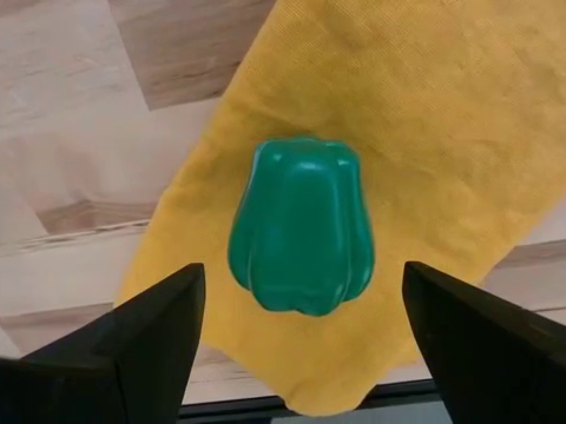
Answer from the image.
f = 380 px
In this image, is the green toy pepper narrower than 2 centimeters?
nope
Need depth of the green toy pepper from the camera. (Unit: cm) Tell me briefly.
10.9 centimeters from the camera.
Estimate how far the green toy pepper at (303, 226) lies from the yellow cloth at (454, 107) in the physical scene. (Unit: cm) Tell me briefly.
Straight line: 6.2 centimeters.
